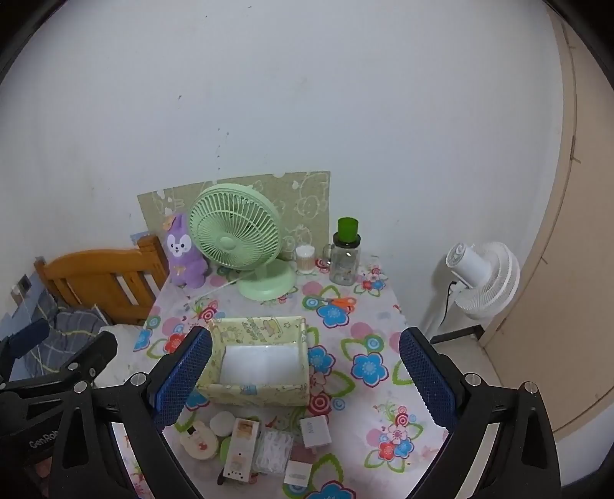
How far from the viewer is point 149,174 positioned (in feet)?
1.82

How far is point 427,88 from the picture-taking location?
1.507ft

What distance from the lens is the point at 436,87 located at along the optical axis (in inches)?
17.87

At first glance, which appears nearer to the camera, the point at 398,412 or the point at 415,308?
the point at 398,412

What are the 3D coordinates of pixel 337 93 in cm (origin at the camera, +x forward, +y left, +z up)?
(48.1, -8.2, 42.6)

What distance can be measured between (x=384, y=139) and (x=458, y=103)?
293 mm

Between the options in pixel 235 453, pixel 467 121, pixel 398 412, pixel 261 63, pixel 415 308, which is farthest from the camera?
pixel 415 308

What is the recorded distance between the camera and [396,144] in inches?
22.40

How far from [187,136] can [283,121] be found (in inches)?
10.28

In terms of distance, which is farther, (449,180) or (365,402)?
(449,180)

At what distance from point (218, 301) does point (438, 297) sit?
92.1cm

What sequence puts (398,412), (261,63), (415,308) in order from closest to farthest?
1. (398,412)
2. (261,63)
3. (415,308)

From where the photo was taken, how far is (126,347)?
538 millimetres

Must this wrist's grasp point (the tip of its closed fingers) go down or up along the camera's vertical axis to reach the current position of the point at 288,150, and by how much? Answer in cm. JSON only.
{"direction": "up", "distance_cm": 33.2}

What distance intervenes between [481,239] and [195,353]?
3.442 feet

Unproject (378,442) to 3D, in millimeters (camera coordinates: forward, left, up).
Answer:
(321, -133, -323)

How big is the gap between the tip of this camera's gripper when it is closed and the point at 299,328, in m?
0.34

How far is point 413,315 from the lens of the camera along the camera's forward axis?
1.02 meters

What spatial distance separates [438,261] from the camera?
83.0 centimetres

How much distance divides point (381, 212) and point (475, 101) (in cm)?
51.4

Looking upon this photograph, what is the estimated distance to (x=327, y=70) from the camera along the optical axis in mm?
440

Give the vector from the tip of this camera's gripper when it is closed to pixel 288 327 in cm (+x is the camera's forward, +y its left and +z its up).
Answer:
(33.6, 3.5, -9.3)

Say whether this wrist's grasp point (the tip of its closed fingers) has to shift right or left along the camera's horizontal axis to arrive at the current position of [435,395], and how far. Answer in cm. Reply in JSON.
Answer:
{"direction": "right", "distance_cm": 5.0}

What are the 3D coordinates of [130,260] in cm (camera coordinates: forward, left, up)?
(67.9, 62.5, 1.1)

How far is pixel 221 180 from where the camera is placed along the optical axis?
1.979ft

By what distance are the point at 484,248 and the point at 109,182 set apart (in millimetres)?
1309
